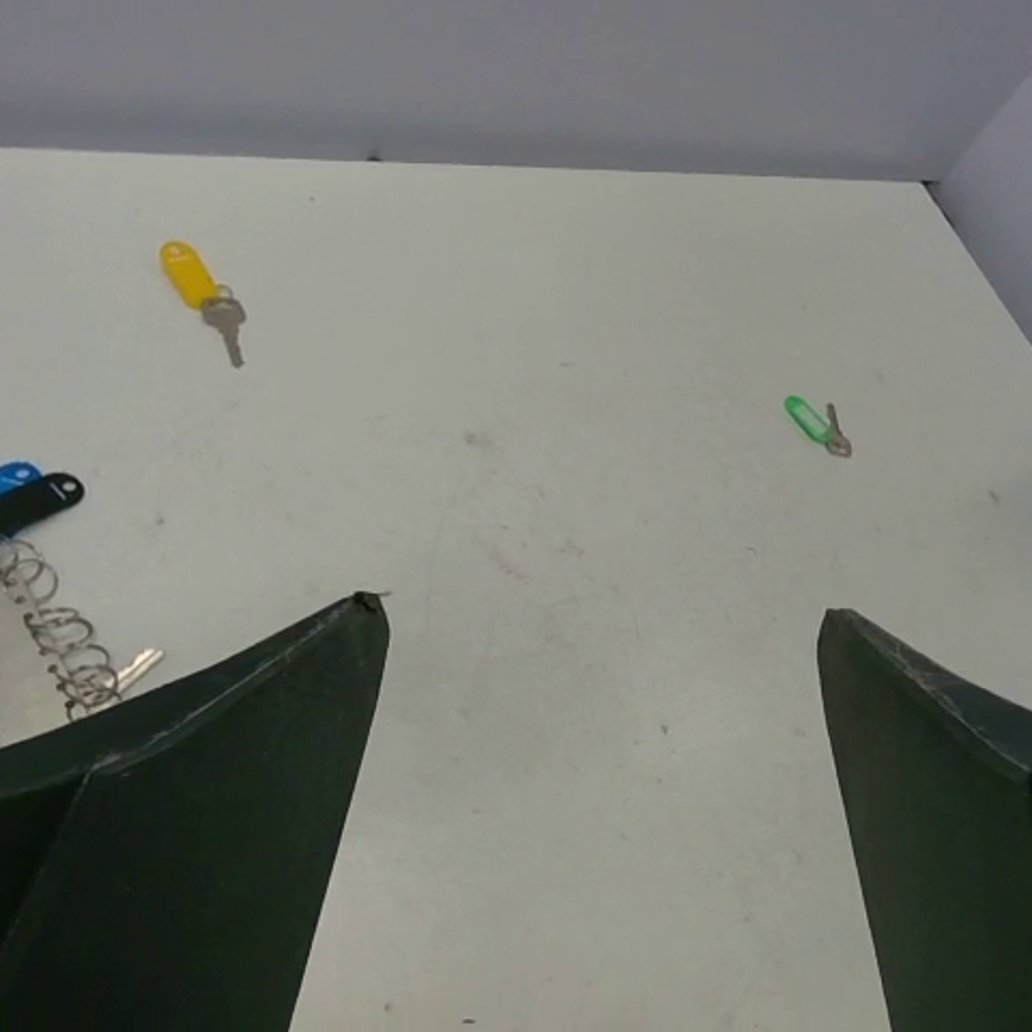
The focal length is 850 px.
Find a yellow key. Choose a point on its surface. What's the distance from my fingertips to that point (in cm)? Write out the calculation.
Where the fingertips would meet: pixel (597, 623), depth ≈ 14.9 cm
Yellow key: pixel (183, 267), depth ≈ 52.5 cm
Forward = object depth − fingertip depth = 52.5 − 14.9 = 37.6 cm
Right of the fingertips ≈ -27.2 cm
Down from the fingertips ≈ -17.9 cm
Straight-line distance = √(forward² + right² + down²) = √(37.6² + (-27.2)² + (-17.9)²) = 49.7 cm
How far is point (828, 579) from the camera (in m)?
0.615
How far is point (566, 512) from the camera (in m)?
0.559
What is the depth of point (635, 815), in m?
0.477
